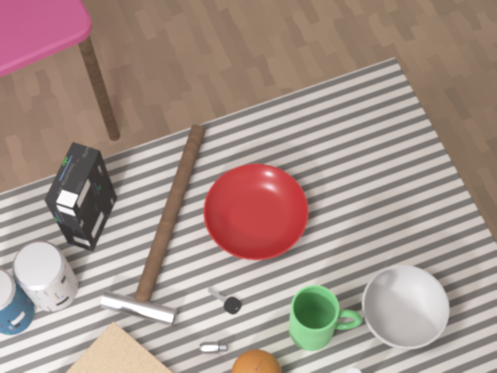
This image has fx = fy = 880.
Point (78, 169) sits 1.24 meters from the camera.
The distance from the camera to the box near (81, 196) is 1.24 meters.
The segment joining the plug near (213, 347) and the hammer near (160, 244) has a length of 0.18 meters.
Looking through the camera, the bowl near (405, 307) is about 1.32 meters away.
